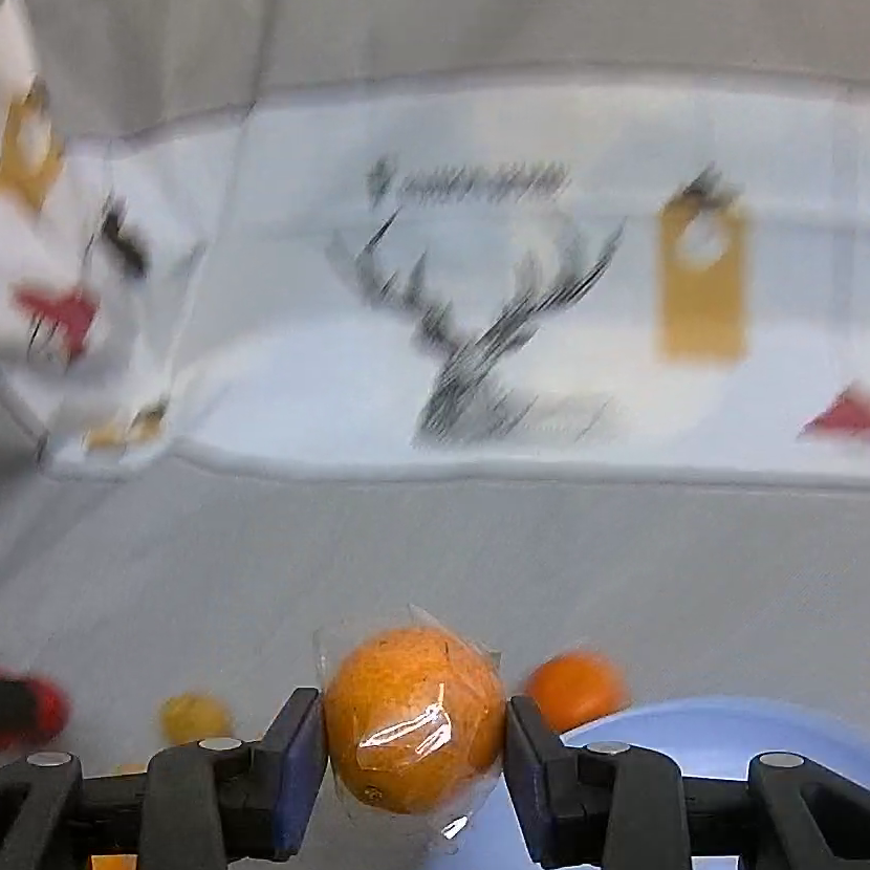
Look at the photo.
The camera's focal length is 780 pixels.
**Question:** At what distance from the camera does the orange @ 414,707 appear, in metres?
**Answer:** 0.127

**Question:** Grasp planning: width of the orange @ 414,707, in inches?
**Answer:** 1.2

